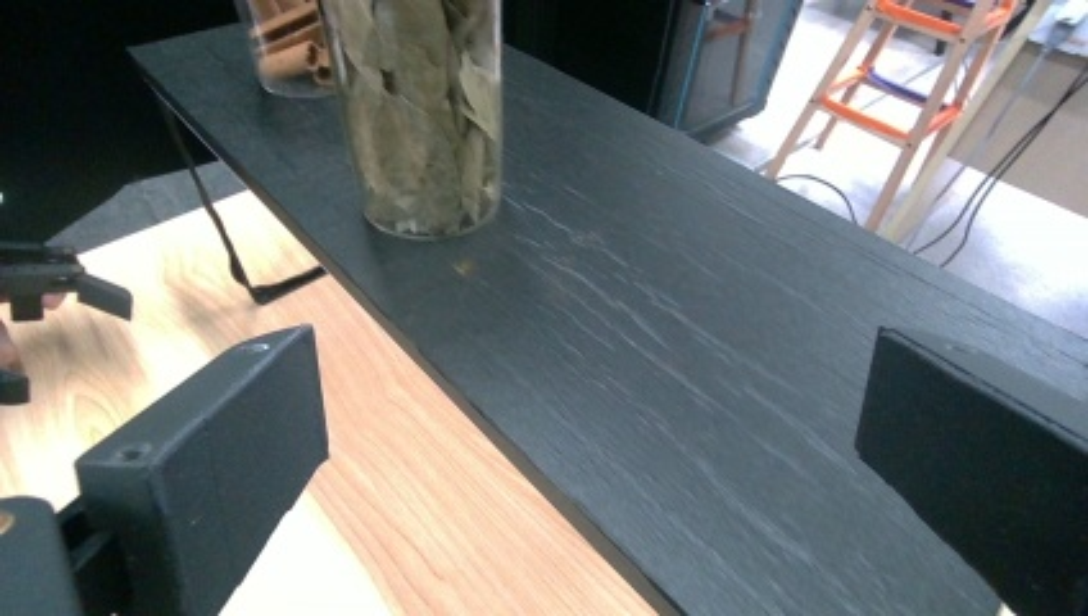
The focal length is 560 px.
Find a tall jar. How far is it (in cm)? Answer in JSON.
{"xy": [416, 47], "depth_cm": 19.7}
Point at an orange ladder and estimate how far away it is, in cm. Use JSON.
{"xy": [958, 29], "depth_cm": 133.5}
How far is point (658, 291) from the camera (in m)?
0.234
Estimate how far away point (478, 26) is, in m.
0.200
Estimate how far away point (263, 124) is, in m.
0.311
